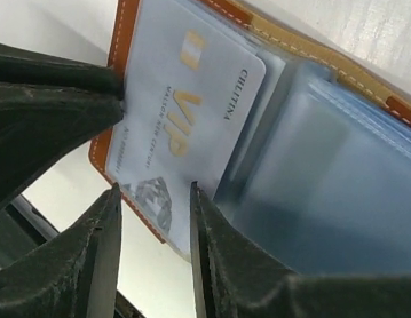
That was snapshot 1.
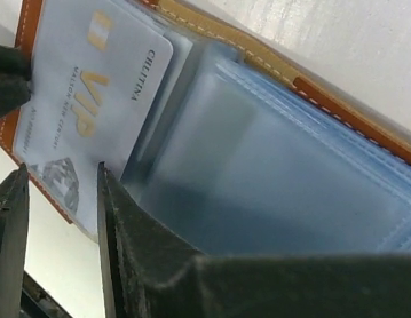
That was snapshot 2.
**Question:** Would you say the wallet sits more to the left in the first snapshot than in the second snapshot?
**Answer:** no

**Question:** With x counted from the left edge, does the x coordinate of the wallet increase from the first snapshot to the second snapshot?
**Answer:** no

